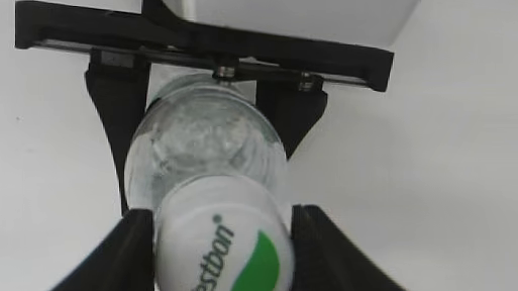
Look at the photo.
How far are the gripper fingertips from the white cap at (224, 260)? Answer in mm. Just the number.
23
